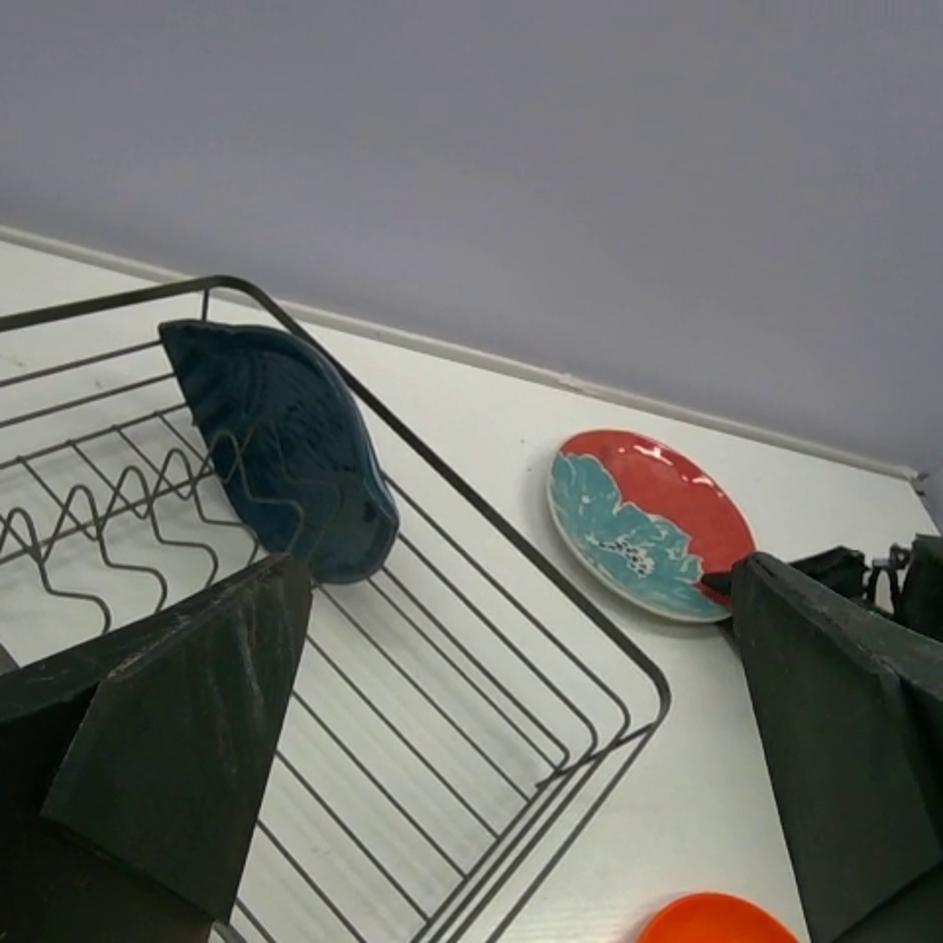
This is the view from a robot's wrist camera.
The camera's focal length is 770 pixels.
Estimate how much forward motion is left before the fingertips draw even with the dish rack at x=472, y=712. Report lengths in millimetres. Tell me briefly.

Looks like 116 mm.

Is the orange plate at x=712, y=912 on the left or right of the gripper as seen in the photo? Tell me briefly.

Easy: right.

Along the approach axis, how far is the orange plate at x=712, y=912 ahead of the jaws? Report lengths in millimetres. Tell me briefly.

7 mm from the fingertips.

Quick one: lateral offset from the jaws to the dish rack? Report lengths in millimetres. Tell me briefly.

Around 44 mm left.

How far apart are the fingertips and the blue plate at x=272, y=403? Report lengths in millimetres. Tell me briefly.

approx 363 mm

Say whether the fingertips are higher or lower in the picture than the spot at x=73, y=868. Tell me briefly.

In the picture, the fingertips appear higher than the spot at x=73, y=868.

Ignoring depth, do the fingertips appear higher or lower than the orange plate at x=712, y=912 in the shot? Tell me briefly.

In the shot, the fingertips appear higher than the orange plate at x=712, y=912.

